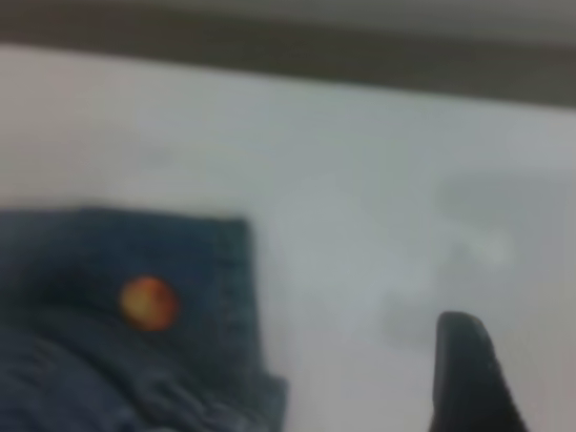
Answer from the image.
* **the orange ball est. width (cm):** 3.2
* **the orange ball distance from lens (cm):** 35.7
